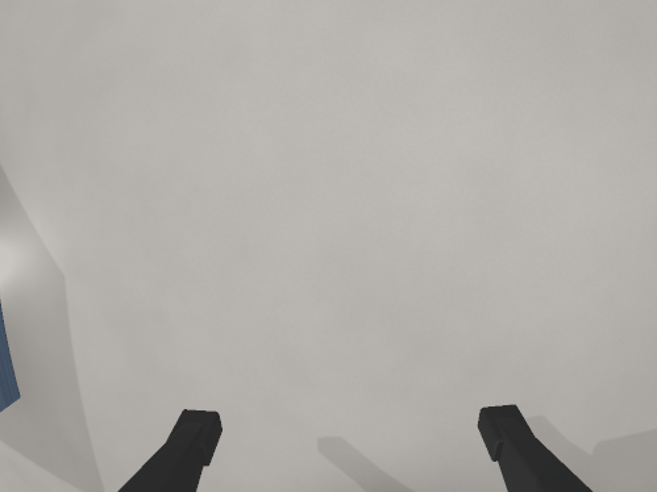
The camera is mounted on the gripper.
What's the range from the camera to the surface at (404, 484), in centimetres? Write numbers in words.
fourteen centimetres
What's the distance to the surface at (266, 140) from the camera position, in centimetres? Write numbers in words.
twelve centimetres
What depth would a depth sensor at the camera report for the surface at (337, 417), in centimetres? Write numbers in words.
fourteen centimetres
What's the z-distance of the surface at (375, 478) from the camera, in centimetres? Write numbers in words.
fourteen centimetres
Is the surface at (439, 159) more than 5 centimetres from where the picture was taken?
yep
Estimate the camera's range to the surface at (408, 303). (in centimetres) Write numbers in words.
thirteen centimetres
Estimate the camera's range to the surface at (566, 246). (in centimetres) Write numbers in words.
eleven centimetres
